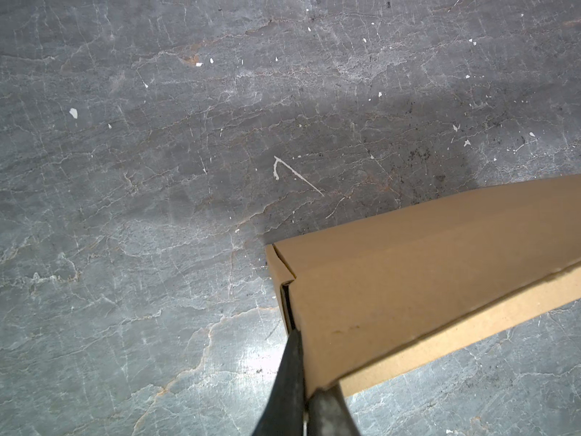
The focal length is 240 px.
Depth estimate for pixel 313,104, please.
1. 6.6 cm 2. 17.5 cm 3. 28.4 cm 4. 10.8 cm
3.
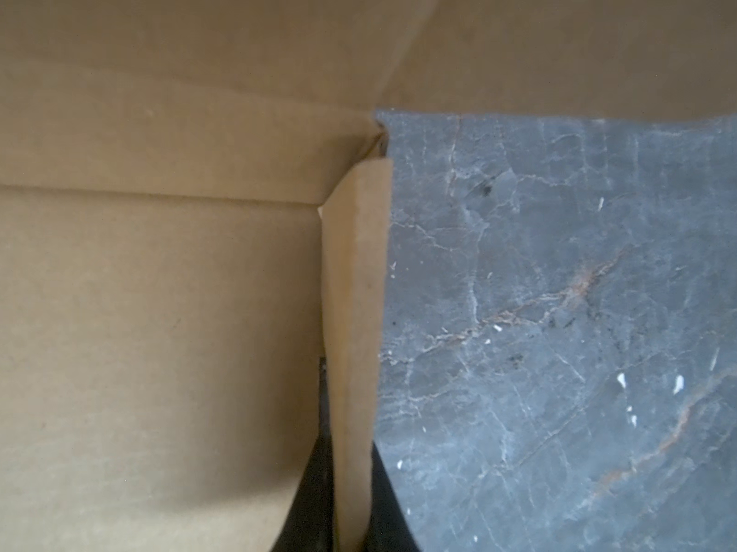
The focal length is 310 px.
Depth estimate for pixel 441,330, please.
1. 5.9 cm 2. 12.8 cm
2.
